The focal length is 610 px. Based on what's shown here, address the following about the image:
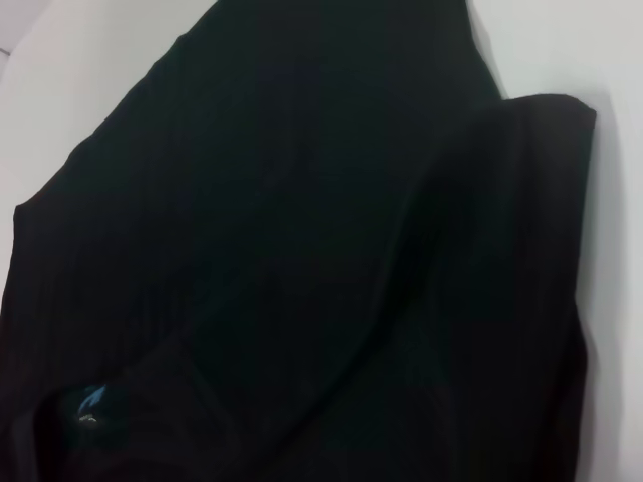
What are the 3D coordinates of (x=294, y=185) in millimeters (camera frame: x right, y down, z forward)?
(-18, -32, 339)

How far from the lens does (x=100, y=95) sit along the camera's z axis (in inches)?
24.04

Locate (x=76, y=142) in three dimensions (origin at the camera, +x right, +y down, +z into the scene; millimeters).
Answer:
(-250, -100, 613)

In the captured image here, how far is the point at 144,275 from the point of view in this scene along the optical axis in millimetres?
418

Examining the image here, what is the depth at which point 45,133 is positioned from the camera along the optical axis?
698mm

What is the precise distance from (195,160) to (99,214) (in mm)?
127

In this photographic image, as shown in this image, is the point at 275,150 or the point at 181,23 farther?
the point at 181,23

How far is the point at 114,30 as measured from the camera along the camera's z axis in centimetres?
65.4

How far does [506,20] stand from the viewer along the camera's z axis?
26.9cm

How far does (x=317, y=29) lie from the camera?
14.81 inches

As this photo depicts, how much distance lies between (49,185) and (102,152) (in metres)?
0.109

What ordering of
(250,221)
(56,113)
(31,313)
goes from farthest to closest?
(56,113)
(31,313)
(250,221)

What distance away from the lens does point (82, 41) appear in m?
0.717

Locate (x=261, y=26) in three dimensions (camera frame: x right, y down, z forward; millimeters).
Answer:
(-46, -151, 428)

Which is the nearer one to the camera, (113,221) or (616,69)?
(616,69)

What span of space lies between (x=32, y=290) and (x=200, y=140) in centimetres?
23.6

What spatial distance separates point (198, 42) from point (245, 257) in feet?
0.749

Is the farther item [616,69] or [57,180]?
[57,180]

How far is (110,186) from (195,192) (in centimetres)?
13.9

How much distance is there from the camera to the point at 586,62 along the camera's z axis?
0.232 metres

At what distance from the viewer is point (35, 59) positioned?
83.7 centimetres

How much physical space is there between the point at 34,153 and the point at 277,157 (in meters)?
0.462

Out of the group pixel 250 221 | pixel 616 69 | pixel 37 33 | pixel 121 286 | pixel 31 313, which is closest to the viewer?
pixel 616 69
